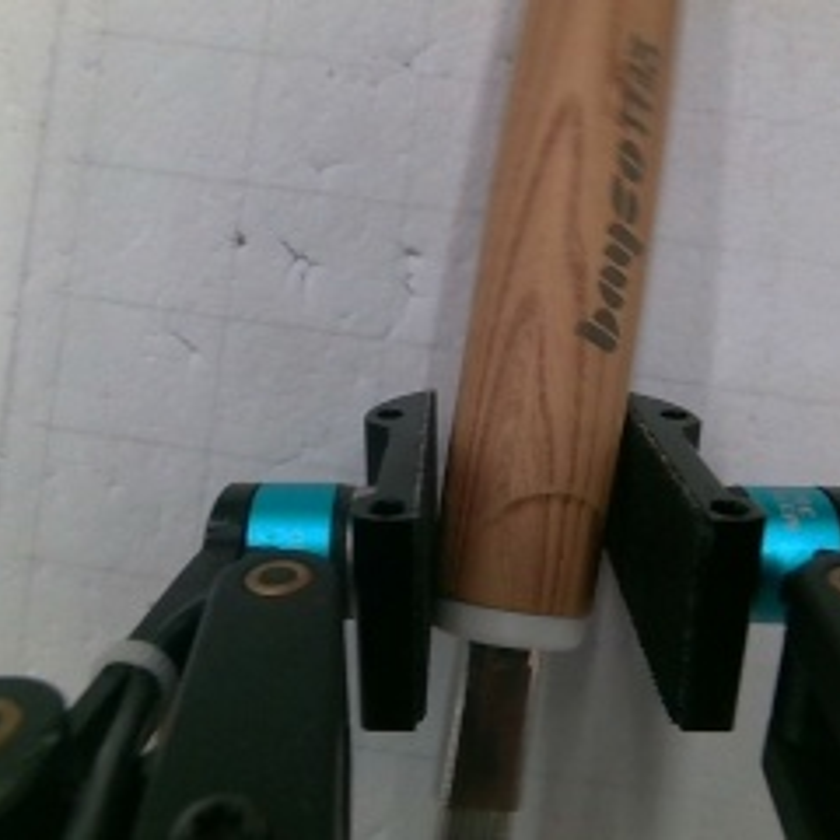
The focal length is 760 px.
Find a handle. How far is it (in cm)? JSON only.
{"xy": [551, 295], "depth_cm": 8.2}
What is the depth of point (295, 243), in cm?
11.0
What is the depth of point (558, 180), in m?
0.08
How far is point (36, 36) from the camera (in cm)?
11.0
